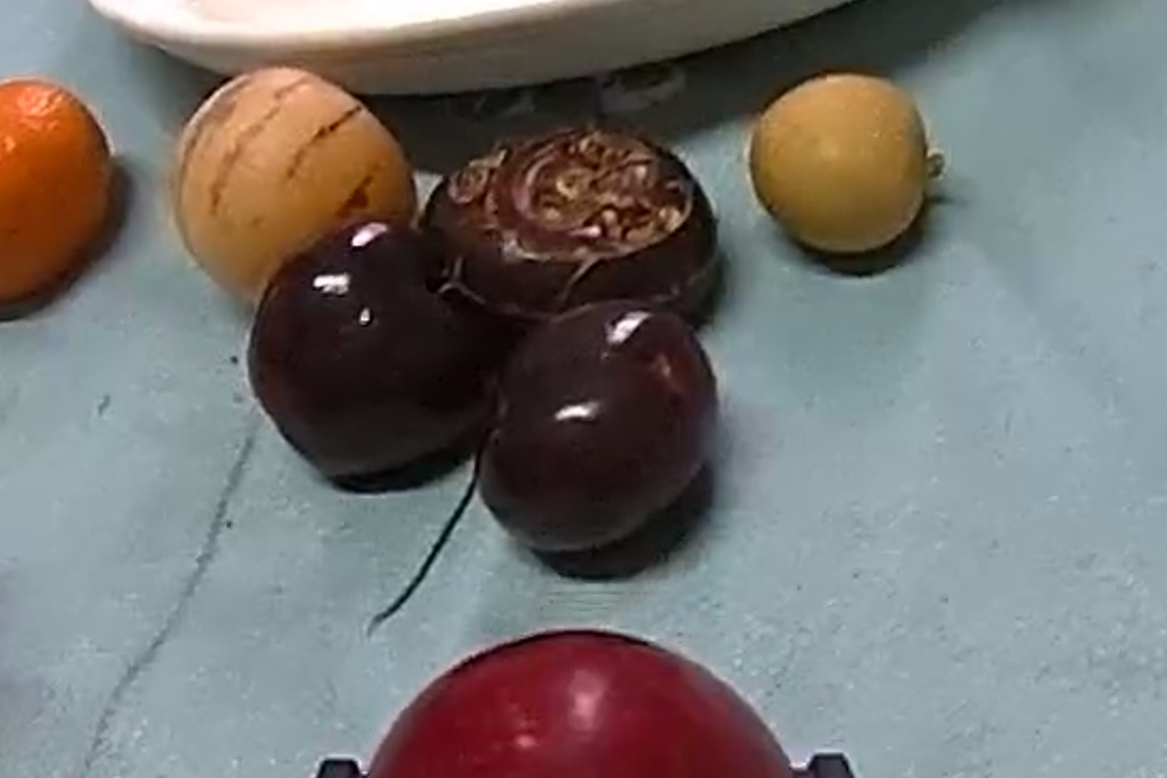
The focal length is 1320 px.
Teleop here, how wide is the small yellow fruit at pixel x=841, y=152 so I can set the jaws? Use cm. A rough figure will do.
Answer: Around 3cm
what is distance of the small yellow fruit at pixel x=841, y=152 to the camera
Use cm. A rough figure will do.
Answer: Around 18cm
